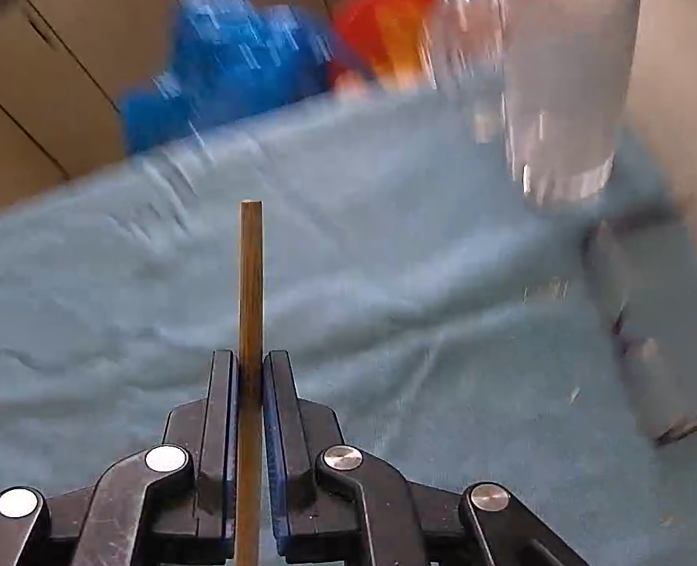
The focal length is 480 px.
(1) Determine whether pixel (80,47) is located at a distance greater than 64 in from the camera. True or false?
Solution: false
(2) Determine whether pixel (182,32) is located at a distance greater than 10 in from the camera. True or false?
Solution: true
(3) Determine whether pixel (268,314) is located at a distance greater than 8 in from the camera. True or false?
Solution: true
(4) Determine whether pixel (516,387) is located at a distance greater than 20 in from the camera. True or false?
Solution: false
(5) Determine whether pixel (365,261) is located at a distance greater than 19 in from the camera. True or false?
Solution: false
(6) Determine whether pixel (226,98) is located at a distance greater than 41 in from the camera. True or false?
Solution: false
